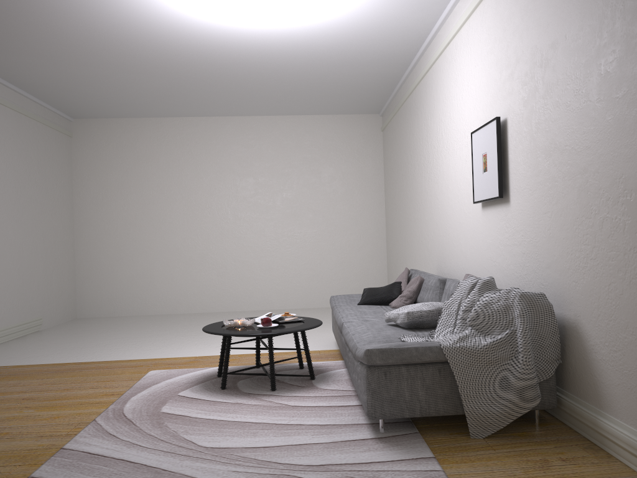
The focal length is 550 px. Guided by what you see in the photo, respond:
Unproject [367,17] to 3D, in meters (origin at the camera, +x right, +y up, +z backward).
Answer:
(0.26, 2.12, -5.26)

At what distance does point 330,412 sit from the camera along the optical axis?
3.44m

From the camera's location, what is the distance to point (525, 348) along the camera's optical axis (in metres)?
2.93

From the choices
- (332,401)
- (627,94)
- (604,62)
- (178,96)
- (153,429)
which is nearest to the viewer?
(627,94)

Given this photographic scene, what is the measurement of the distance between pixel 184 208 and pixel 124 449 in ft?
21.2

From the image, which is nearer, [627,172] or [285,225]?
[627,172]

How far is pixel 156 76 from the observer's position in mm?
6857

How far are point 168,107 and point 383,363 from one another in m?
6.68

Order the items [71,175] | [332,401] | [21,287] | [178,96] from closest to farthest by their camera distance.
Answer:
[332,401]
[21,287]
[178,96]
[71,175]

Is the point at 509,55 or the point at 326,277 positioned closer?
the point at 509,55

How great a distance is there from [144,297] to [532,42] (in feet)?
24.2

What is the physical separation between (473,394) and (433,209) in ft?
10.8

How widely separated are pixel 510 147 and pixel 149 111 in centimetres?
643

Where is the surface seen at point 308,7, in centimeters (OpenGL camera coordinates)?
(-29, 210, -499)

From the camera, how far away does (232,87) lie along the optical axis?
743 centimetres

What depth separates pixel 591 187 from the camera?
2.79 meters

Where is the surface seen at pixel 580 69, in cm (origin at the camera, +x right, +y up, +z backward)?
(125, 88, -286)

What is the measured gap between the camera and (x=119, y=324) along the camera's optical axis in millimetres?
7954

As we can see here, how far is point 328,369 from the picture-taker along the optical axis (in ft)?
15.1

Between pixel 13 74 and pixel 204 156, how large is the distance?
3.04 meters

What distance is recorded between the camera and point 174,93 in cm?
764

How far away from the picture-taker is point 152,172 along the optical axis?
8.98 m
